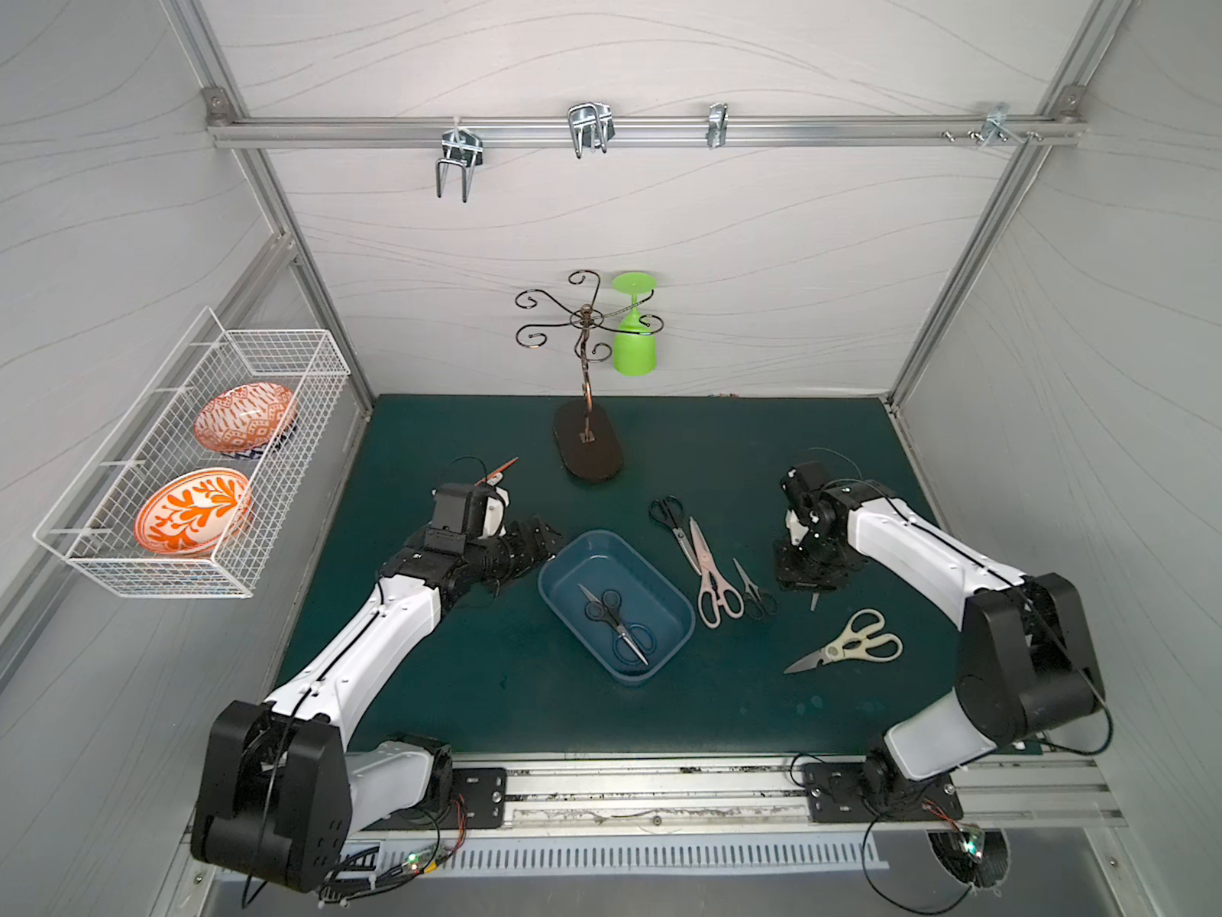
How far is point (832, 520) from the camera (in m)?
0.663
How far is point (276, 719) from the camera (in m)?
0.432
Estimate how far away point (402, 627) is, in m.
0.534
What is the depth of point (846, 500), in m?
0.653
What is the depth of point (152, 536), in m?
0.604
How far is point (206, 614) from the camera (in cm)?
74.4
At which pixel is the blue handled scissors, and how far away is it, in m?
(633, 645), 0.871 m
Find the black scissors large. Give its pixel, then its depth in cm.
(622, 634), 88.3 cm
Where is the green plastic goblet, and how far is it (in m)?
(633, 343), 1.007 m
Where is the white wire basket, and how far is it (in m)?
(197, 493), 0.649 m
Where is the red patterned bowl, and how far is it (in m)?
(241, 421), 0.739 m
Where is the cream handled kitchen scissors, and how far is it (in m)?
(808, 662), 0.881 m
